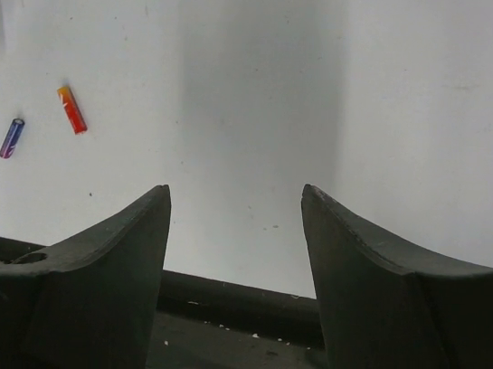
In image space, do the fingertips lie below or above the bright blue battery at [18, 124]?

below

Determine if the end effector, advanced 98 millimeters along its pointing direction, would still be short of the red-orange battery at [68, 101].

yep

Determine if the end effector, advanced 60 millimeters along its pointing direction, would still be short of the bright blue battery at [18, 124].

yep

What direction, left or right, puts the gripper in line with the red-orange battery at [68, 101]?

left

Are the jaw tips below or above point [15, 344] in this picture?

above

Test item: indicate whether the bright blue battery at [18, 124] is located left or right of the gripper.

left

